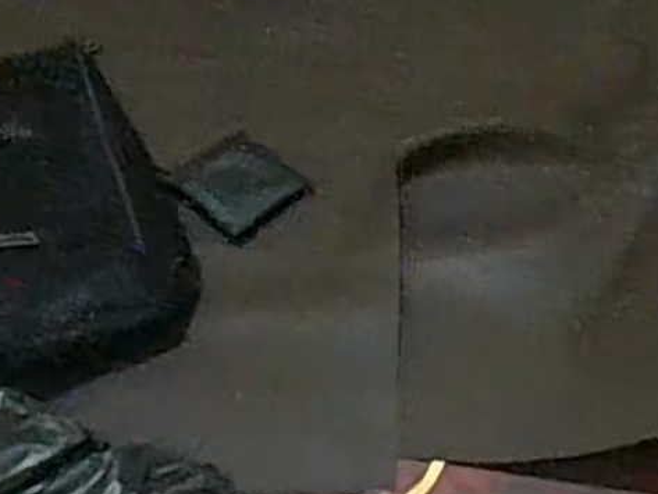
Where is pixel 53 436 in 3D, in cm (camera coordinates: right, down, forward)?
(-22.3, 15.3, 85.0)

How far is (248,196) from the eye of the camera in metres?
1.06

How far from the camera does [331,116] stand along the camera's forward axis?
3.559 feet

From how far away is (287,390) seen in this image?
0.94m

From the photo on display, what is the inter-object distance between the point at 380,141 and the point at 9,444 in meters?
0.47

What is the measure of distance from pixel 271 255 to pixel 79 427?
0.851ft

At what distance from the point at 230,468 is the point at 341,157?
13.83 inches

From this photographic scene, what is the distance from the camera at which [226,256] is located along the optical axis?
1024mm

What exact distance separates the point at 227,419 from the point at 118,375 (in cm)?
10.1

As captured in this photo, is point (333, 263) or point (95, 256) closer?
point (95, 256)

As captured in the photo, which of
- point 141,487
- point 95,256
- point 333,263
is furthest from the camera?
point 333,263

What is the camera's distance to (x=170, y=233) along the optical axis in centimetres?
100.7

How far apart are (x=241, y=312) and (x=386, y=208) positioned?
182 millimetres

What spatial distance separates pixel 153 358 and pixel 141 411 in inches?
2.57

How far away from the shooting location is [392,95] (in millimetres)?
1074

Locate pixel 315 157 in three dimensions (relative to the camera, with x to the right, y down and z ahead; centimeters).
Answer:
(-1.4, -9.1, 107.9)

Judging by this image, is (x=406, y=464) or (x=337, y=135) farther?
(x=337, y=135)

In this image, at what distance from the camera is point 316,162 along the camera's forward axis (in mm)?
1078

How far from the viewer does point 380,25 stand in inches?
42.67

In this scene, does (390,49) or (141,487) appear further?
(390,49)

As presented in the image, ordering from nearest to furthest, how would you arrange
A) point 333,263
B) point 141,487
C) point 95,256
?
point 141,487
point 95,256
point 333,263

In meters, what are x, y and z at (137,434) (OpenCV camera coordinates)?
(-0.160, 0.156, 0.872)

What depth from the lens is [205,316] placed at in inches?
38.09
